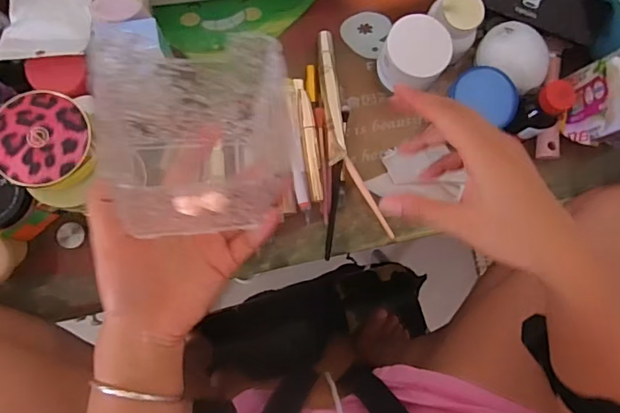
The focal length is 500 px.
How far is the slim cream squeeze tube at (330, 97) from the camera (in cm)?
51.5
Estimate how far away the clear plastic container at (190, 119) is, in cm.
32.1
